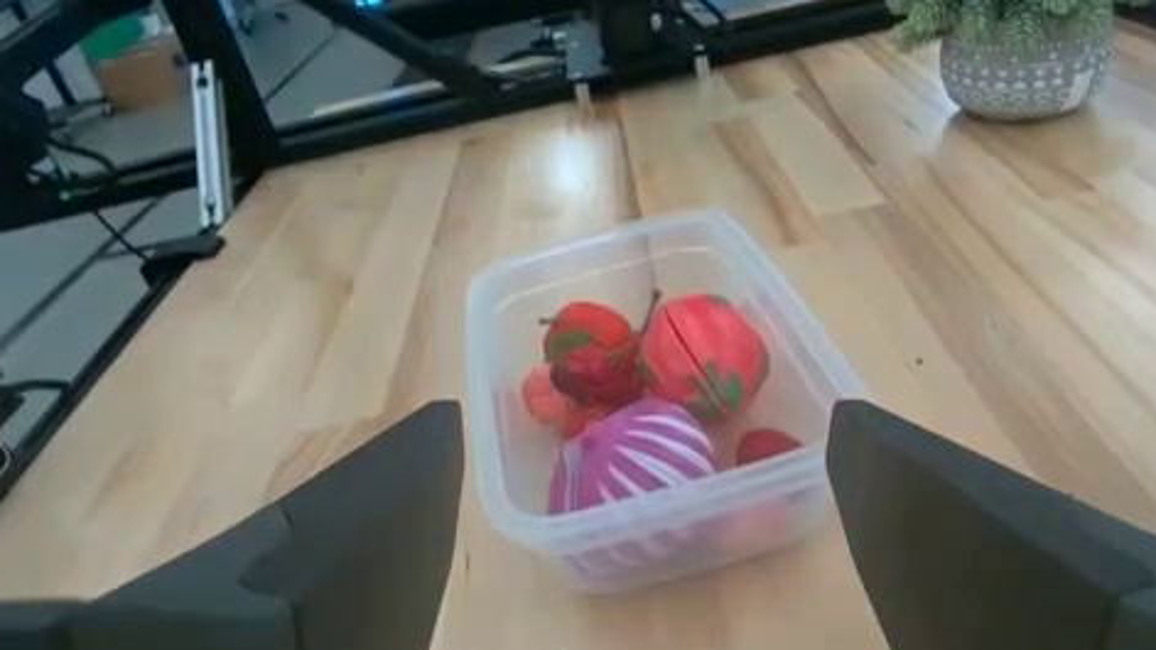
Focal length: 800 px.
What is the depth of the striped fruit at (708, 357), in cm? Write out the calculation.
True size: about 4.9 cm
Edges: (647, 327), (762, 384)
Size in the image = sqrt((762 - 647)^2 + (384 - 327)^2) = 128 px
Depth = focal length * true size / size in the image = 800 * 4.9 / 128 = 30.6 cm
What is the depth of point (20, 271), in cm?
275.6
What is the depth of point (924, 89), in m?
0.562
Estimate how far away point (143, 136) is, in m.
3.551
